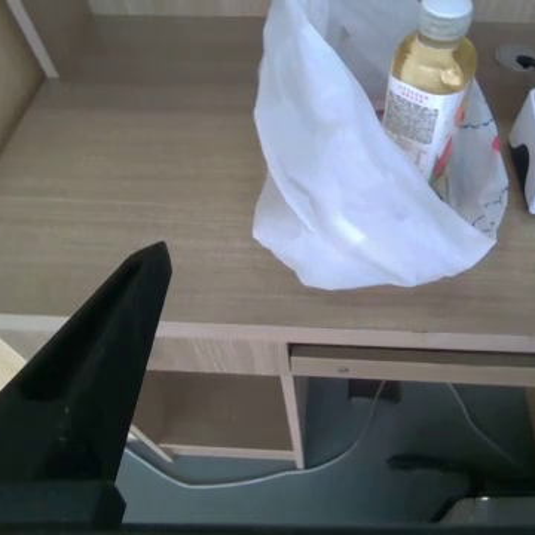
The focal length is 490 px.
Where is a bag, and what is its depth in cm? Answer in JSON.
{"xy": [357, 225], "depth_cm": 38.6}
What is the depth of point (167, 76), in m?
0.598
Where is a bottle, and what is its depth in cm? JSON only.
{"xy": [436, 57], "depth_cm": 36.9}
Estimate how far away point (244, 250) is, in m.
0.450
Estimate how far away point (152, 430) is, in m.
0.904
